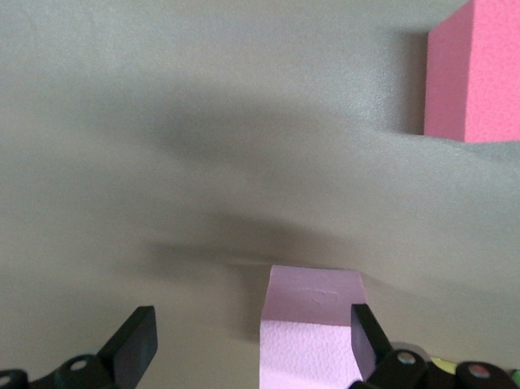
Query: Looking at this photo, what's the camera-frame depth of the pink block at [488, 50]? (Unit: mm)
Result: 134 millimetres
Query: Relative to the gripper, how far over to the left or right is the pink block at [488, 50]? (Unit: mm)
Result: right: 97 millimetres
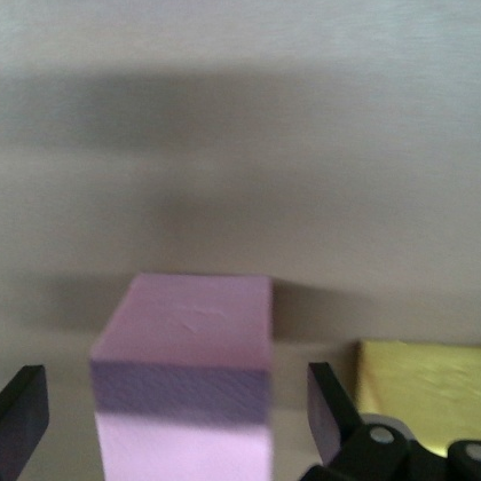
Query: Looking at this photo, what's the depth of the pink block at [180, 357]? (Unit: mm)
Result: 134 millimetres
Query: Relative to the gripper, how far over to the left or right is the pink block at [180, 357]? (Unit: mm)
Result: right: 2 millimetres
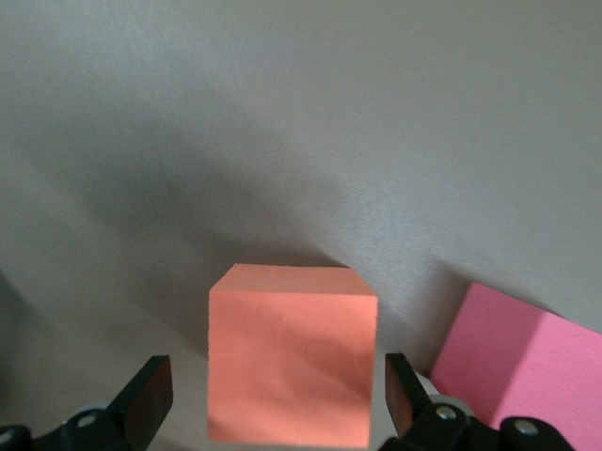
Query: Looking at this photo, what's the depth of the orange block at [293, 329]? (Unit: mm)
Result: 129 millimetres
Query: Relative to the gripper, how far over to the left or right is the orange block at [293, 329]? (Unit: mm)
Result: right: 7 millimetres
